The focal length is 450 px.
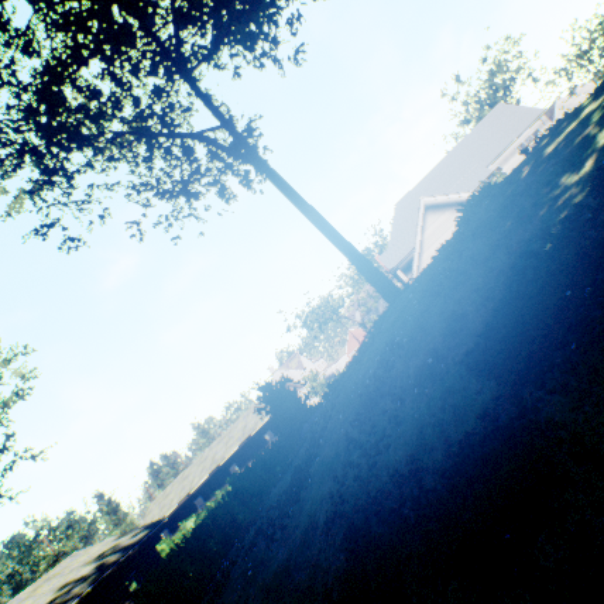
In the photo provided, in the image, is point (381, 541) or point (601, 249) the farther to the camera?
point (381, 541)

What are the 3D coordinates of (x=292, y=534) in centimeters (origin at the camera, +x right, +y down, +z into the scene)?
(-14, 404, 860)

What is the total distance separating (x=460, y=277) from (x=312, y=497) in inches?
191

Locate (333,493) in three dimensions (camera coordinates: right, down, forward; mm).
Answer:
(539, 3084, 7880)

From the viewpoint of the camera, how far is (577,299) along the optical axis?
4750 mm

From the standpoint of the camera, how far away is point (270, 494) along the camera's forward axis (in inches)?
577

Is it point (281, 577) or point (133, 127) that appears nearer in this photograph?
point (281, 577)

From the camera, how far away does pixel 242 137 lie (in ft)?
59.1

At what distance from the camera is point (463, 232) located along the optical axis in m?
9.89

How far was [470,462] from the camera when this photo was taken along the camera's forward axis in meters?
4.81

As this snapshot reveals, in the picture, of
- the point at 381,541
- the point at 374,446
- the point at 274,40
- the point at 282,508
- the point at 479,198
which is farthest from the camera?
the point at 274,40

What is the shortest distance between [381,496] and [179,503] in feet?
159

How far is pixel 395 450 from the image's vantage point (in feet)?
21.9

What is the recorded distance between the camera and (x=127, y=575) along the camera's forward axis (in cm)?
2572

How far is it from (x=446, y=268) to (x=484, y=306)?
2.84 meters

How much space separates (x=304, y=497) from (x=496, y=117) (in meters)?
46.9

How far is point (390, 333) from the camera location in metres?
10.8

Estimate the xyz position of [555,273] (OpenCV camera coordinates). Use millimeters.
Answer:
(3034, -361, 5324)

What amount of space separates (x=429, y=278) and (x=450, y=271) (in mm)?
1521

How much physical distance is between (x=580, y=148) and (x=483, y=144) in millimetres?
42011

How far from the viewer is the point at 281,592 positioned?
7361 mm

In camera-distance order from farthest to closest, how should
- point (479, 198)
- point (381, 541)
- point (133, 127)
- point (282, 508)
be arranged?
1. point (133, 127)
2. point (479, 198)
3. point (282, 508)
4. point (381, 541)

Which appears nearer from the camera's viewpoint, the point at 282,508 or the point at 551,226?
the point at 551,226
